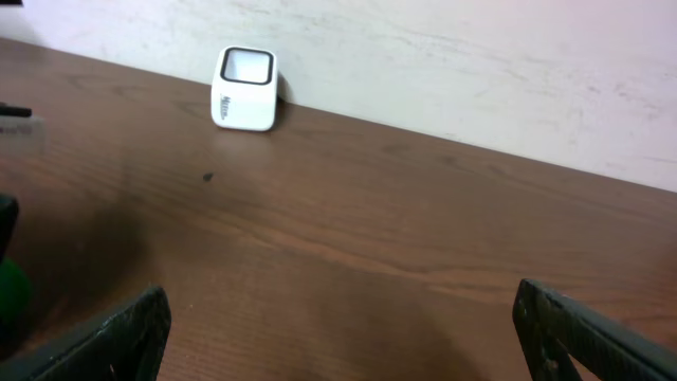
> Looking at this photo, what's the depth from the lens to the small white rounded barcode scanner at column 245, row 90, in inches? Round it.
18
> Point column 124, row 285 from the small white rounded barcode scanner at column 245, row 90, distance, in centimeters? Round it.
30
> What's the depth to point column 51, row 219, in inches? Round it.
12
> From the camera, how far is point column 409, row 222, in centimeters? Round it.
38
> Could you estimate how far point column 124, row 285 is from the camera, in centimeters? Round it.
26
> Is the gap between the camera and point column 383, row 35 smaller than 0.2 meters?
No.
